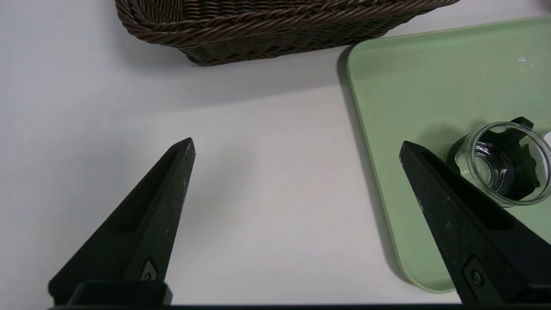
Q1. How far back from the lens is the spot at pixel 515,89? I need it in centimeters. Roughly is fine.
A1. 31 centimeters

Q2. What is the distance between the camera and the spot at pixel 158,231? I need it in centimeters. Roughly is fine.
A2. 8 centimeters

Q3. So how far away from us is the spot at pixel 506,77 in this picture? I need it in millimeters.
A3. 318 millimeters

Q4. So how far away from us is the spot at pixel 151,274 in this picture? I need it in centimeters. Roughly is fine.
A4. 8 centimeters

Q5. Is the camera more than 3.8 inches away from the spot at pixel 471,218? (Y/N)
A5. N

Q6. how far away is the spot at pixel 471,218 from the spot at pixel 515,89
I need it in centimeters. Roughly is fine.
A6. 34 centimeters

